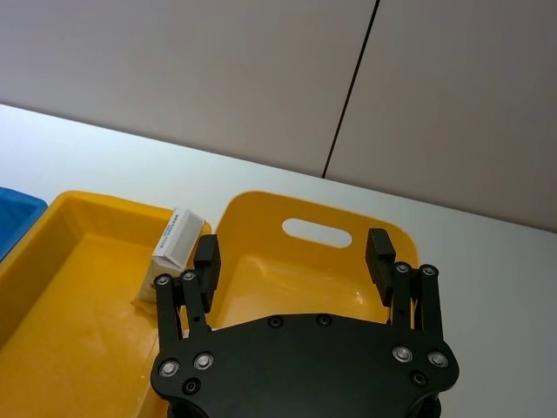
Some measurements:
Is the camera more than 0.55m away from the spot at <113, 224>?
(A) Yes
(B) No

(B) No

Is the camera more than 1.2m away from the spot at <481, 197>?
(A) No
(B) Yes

(A) No

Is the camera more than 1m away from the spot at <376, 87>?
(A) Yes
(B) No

(B) No

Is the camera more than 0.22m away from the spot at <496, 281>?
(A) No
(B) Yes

(B) Yes

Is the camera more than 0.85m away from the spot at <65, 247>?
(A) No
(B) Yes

(A) No

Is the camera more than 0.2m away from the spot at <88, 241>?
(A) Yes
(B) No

(A) Yes

